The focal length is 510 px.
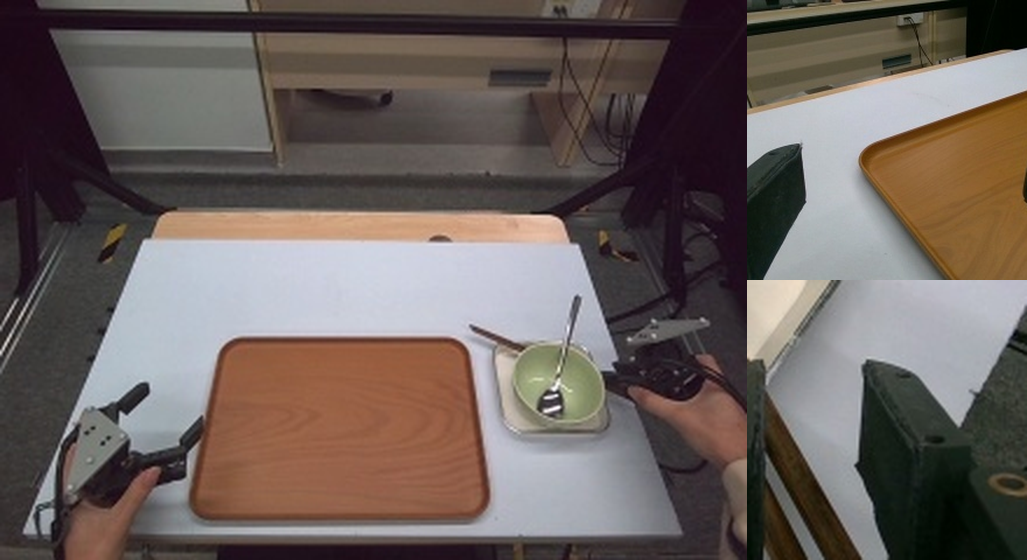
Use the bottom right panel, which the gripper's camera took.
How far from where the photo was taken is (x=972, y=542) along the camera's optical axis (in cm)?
7.4

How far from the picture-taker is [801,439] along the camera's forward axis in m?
0.14

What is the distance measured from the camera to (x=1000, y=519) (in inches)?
2.66

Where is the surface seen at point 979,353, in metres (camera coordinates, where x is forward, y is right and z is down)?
(0.163, 0.027, -0.021)

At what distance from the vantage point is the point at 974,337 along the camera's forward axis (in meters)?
0.16

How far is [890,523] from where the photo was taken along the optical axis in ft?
0.29

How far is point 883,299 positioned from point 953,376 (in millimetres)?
31

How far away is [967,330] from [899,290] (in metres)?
0.02

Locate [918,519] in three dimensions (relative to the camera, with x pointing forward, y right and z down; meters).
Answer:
(0.079, 0.004, 0.014)

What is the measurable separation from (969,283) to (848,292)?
0.04 meters

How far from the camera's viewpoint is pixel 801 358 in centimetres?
14.4

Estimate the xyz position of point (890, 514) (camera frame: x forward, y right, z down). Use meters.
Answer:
(0.087, 0.000, 0.015)

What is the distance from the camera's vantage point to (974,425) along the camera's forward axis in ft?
2.82

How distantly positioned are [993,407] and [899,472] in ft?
2.66

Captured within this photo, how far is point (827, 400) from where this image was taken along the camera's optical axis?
144 millimetres

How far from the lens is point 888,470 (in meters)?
0.09

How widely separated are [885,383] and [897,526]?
0.03 m
